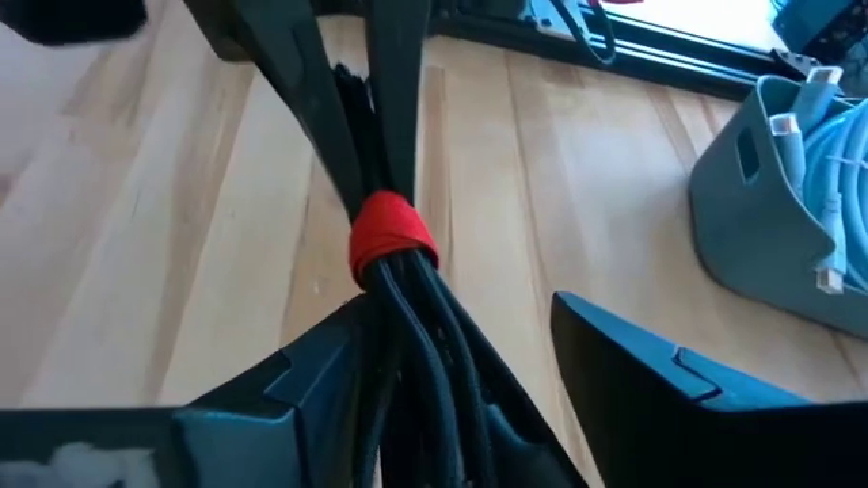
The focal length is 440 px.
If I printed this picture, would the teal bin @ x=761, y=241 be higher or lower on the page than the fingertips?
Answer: higher
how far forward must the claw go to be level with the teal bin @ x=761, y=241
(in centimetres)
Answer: 14.5
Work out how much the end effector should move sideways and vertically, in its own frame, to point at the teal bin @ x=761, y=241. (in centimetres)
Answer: 18.3 to the right, 3.4 down
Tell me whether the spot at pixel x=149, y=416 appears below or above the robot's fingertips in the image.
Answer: below
